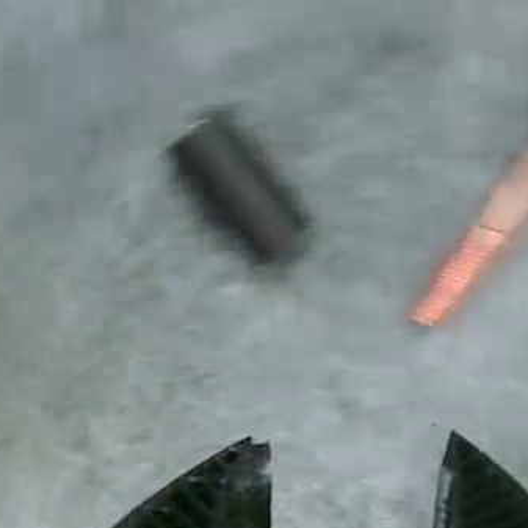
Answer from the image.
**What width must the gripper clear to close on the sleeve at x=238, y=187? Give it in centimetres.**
Approx. 2 centimetres

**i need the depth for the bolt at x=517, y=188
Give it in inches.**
Approx. 7 inches

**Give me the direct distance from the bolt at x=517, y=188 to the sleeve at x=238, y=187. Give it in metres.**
Approx. 0.07 metres

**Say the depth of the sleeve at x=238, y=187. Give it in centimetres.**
Approx. 17 centimetres

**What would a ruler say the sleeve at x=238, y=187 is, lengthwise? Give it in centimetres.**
Approx. 4 centimetres

